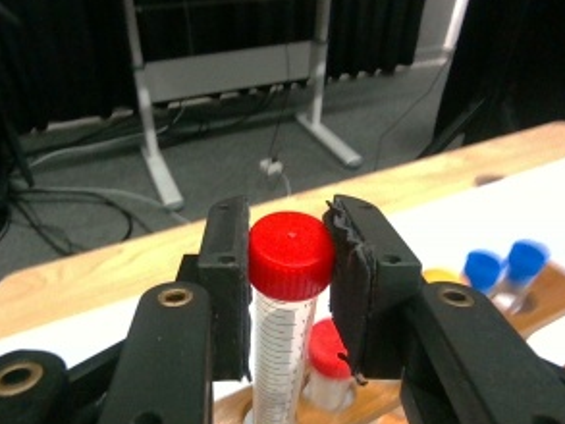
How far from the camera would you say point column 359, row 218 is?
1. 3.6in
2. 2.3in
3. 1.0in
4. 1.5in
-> 1.
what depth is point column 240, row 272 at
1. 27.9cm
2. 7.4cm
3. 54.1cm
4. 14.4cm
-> 2.
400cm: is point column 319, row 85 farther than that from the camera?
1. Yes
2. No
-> 2.
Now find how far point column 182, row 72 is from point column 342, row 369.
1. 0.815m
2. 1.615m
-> 2.
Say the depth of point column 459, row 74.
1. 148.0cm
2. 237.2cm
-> 1.
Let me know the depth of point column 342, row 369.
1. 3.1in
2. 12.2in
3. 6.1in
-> 3.
